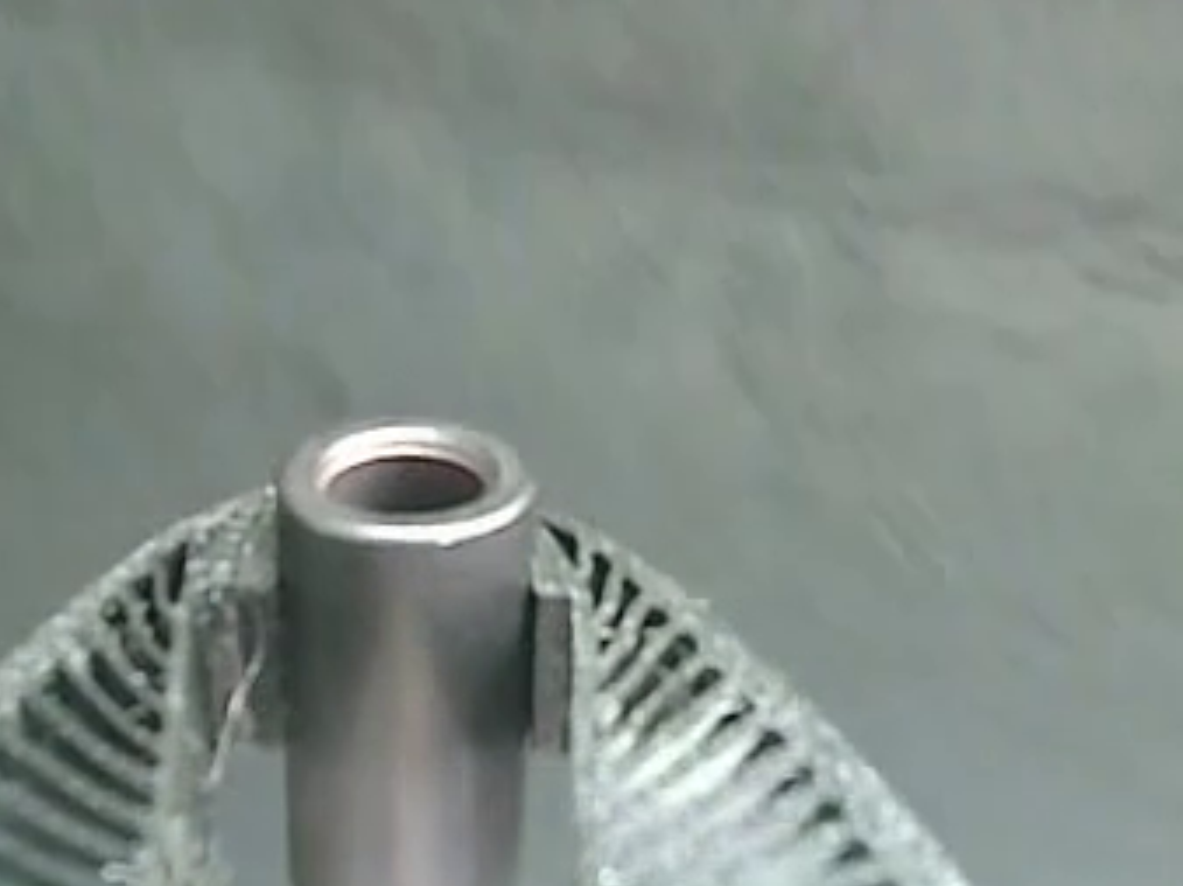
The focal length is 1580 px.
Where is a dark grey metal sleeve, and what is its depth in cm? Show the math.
Location: (386, 863)
Edge pixels: (285, 686), (530, 686)
Apparent size = 530 - 285 = 245 px
True size ≈ 1.9 cm
Distance from the camera = focal length × true size / apparent size = 1580 × 1.9 / 245 = 12.3 cm
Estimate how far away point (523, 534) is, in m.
0.121
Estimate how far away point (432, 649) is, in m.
0.119
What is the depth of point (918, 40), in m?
0.287
